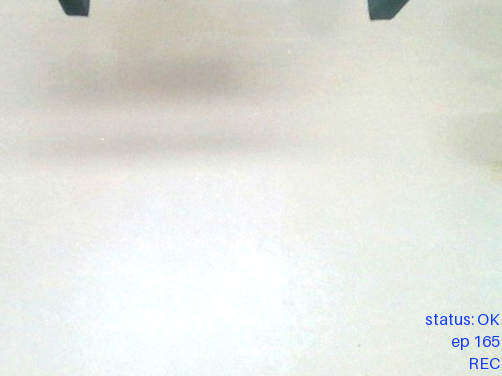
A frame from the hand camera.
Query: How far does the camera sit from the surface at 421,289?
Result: Roughly 58.5 cm.
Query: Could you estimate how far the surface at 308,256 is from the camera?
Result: Roughly 57.1 cm.
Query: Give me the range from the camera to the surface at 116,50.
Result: Roughly 56.7 cm.
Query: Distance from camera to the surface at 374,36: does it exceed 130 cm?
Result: No.
